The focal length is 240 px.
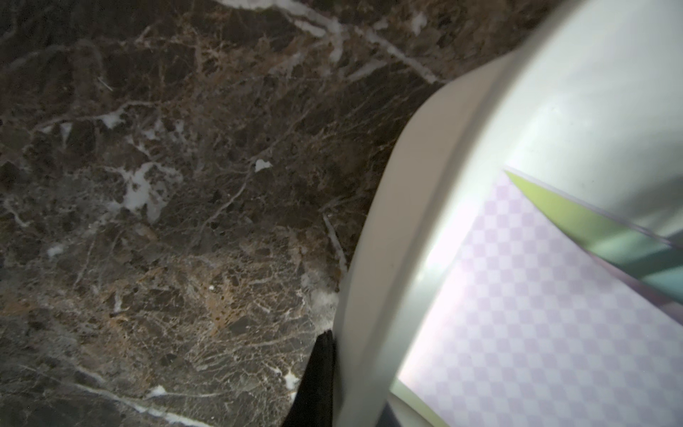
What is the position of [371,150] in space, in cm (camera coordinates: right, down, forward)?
(1.9, -2.7, 12.4)

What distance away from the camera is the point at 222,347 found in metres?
0.139

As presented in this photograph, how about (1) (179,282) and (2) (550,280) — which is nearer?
(2) (550,280)

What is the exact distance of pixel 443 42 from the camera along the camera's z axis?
0.117 metres

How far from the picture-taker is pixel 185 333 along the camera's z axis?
0.137 metres

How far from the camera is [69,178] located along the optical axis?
0.120 metres

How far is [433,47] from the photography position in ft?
0.385

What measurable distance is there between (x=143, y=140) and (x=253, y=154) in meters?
0.054

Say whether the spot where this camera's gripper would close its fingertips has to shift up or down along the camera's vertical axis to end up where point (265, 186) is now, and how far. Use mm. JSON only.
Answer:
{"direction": "up", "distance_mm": 61}

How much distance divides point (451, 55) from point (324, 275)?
12.5 cm

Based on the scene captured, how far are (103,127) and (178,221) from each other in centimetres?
5.5

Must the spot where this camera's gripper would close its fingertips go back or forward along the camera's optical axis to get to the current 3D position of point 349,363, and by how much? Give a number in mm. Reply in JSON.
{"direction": "back", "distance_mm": 25}

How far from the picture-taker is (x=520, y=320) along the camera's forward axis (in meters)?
0.113

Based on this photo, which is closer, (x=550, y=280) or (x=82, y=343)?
(x=550, y=280)

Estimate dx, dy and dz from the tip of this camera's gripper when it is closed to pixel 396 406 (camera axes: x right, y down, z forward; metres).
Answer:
(0.029, 0.038, 0.018)

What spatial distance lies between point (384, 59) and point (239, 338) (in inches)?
6.35

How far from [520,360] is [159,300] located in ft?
0.616

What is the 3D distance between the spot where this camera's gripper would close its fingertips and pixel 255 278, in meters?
0.060

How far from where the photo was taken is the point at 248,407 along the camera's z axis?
14.7cm

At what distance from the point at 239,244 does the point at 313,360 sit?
7.4 centimetres

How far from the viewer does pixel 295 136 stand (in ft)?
0.399

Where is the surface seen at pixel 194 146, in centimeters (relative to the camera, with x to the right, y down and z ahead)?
(-7.1, -2.9, 12.0)

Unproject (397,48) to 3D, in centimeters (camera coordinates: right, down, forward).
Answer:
(3.0, -7.3, 11.7)

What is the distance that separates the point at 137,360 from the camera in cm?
13.8
